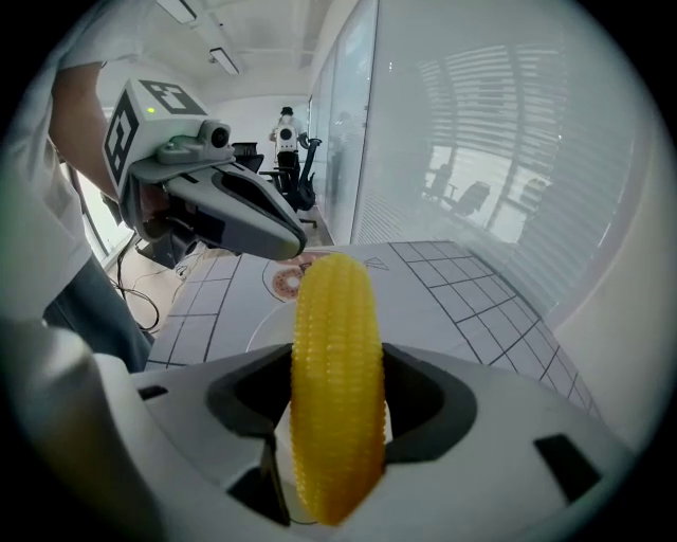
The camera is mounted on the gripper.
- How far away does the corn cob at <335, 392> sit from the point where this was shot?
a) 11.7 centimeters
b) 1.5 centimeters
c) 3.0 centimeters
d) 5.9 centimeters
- d
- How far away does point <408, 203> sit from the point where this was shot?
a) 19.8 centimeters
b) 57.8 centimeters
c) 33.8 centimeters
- b
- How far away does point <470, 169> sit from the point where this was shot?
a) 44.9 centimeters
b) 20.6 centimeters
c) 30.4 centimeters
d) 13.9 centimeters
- c
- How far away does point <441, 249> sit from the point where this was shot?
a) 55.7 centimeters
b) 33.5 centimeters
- b
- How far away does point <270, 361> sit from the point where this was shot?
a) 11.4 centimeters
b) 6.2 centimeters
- b
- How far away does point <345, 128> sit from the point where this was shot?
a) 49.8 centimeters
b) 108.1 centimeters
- b
